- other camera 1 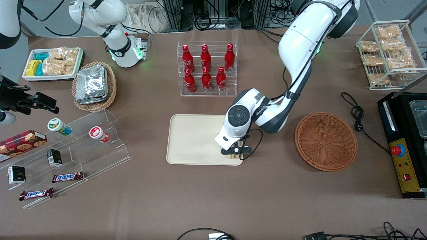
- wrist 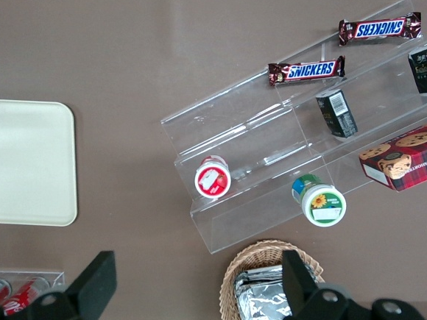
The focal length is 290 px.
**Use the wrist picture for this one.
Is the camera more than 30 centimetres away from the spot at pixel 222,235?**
Yep

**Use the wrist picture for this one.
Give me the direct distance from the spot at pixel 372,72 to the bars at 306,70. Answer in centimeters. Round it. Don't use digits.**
Fourteen centimetres

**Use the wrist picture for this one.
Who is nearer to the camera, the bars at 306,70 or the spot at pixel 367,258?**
The bars at 306,70

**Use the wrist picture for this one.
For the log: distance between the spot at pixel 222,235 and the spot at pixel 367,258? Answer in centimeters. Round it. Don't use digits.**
Thirty-three centimetres

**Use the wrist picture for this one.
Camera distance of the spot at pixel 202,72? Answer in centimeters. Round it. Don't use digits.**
Fifty-four centimetres

